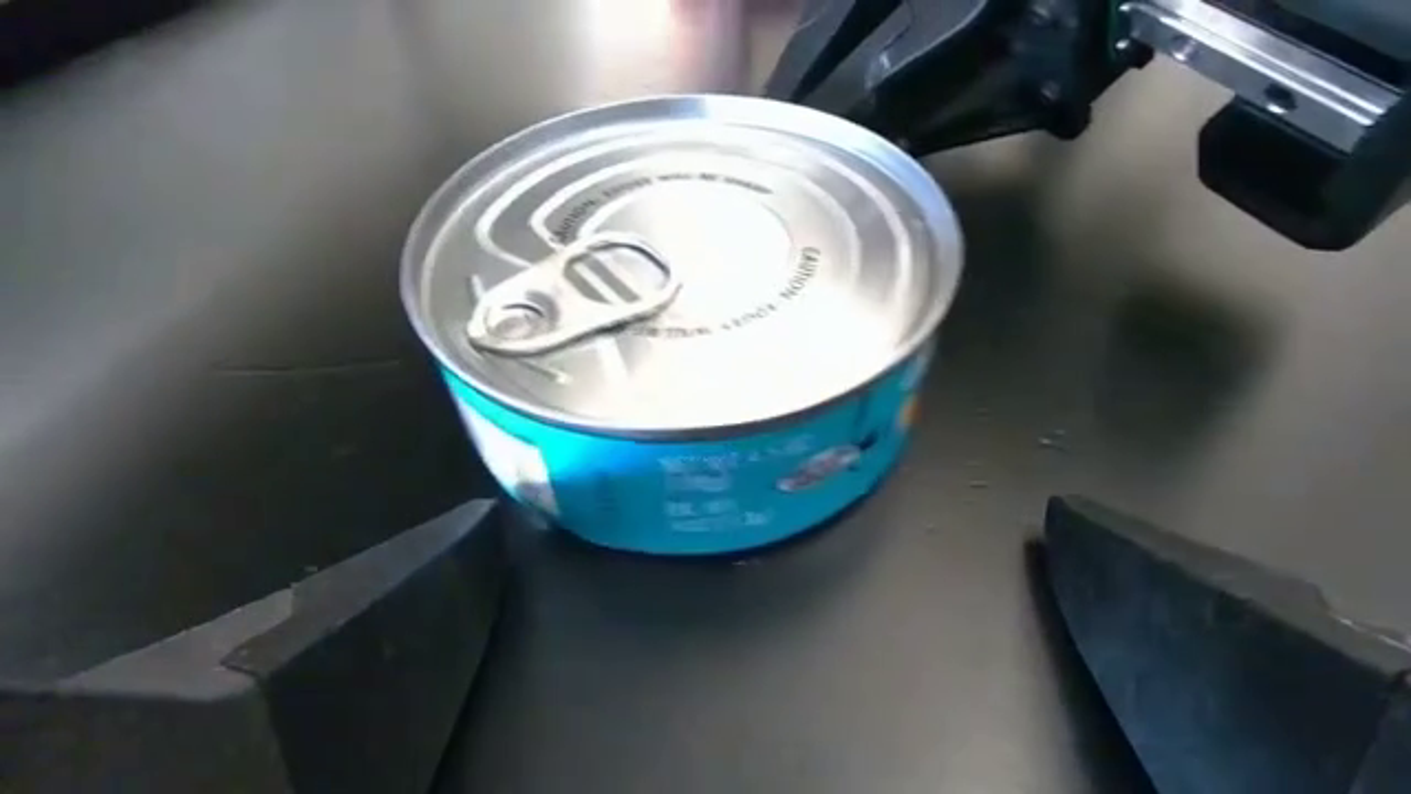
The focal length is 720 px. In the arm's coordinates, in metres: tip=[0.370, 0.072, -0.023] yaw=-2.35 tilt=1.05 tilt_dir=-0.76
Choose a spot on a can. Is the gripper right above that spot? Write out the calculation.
Can: at (684, 331)
Spot straight below the gripper: (777, 528)
Error right in the image ≈ -0.013 m
Error up in the image ≈ 0.014 m
Image right, in the arm's axes = (cos(yaw), sin(yaw)) = (cos(-2.35), sin(-2.35)) = (-0.703, -0.711)
Image up, in the arm's axes = (-sin(yaw), cos(yaw)) = (0.711, -0.703)
Move = error right × image right + error up × image up = -0.013 × (-0.703, -0.711) + 0.014 × (0.711, -0.703) = (0.019, -0.001) m
Target = tip + move = (0.370, 0.072) + (0.019, -0.001) = (0.389, 0.071) m
Distance to move = √(0.019² + (-0.001)²) = 0.019 m
Lined up (within 0.02 m)? 0.019 < 0.02, so yes
